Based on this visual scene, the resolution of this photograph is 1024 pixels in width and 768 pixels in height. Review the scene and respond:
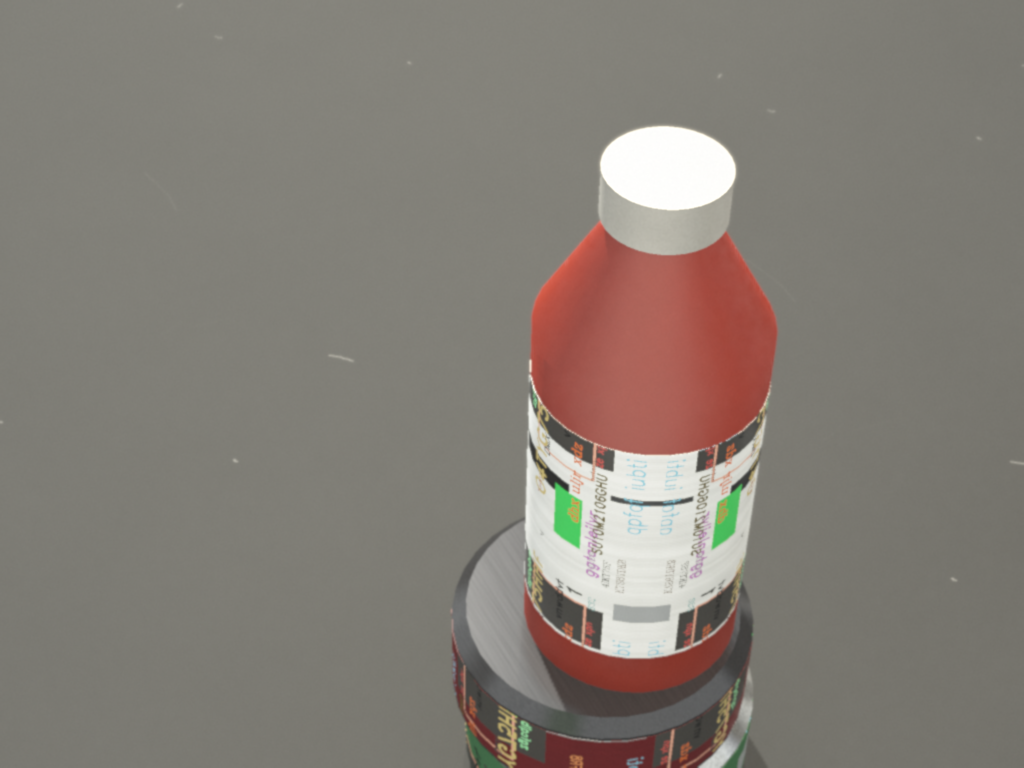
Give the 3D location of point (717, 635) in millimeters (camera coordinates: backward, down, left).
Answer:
(-510, 68, -55)

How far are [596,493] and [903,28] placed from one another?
47.6cm

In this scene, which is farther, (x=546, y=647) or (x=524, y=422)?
(x=524, y=422)

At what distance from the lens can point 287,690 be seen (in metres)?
0.597

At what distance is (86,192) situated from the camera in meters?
0.775

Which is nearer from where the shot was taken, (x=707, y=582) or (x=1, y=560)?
(x=707, y=582)

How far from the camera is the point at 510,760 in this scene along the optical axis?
1.730 ft

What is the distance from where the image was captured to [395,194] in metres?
0.776

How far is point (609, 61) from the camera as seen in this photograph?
2.776 ft

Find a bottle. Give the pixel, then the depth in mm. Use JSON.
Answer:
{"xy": [646, 423], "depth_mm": 440}

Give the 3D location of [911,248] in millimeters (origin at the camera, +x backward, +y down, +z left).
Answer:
(-756, -54, -159)

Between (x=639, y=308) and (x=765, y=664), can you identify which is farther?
(x=765, y=664)

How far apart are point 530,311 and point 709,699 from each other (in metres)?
0.245

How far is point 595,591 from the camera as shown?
1.594 ft

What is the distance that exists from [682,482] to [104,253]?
1.190 ft

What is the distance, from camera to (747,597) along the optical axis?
0.540 metres

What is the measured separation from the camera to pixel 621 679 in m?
0.508

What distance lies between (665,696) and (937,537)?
0.569 ft
